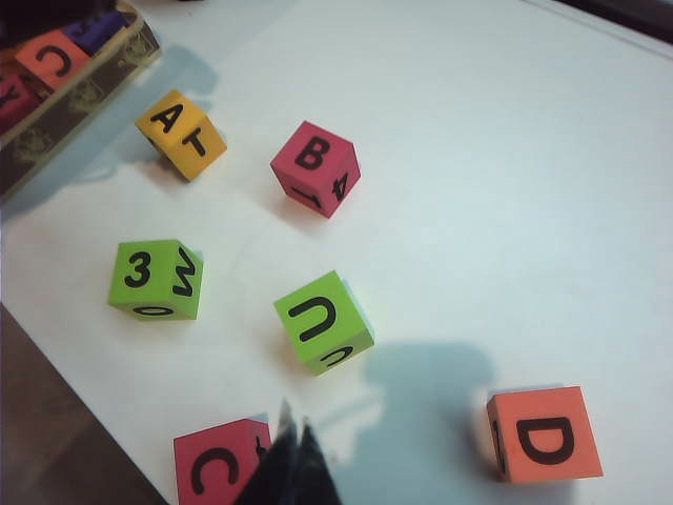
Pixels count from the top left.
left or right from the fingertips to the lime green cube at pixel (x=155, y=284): left
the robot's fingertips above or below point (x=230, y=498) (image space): above
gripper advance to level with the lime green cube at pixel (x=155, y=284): 0.236 metres
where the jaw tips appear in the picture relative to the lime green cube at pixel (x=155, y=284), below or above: below
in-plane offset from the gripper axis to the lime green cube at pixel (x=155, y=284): left: 0.140 metres / down: 0.133 metres
